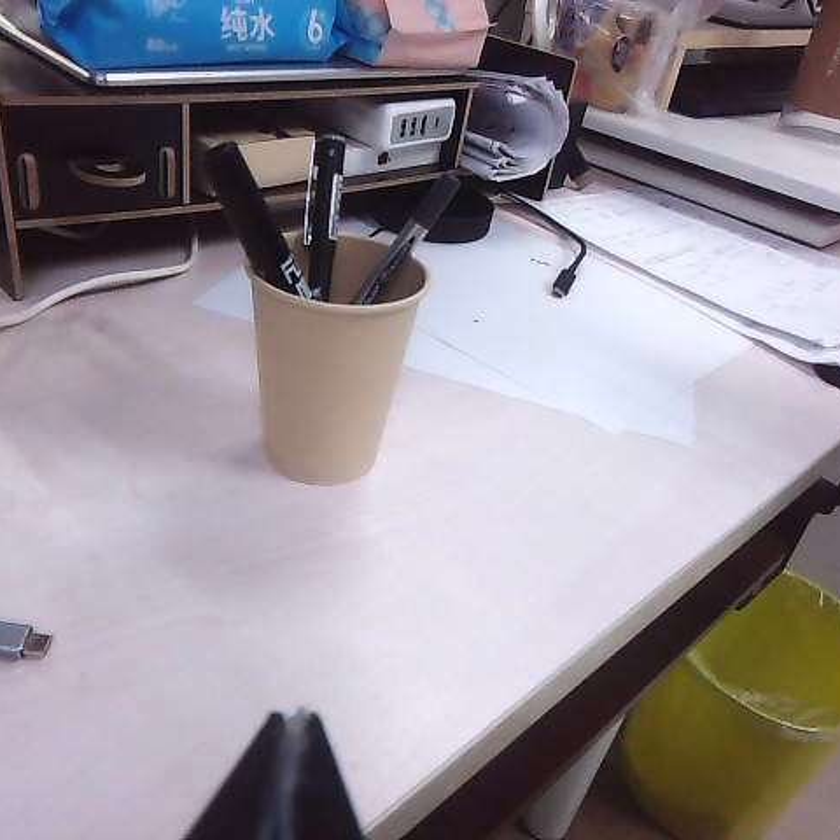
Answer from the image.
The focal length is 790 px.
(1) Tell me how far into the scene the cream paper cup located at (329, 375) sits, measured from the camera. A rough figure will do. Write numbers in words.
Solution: thirty-two centimetres
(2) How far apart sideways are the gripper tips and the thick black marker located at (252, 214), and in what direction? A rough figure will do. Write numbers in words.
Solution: left by four centimetres
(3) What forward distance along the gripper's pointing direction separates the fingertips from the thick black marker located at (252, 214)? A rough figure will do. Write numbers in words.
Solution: twenty-three centimetres
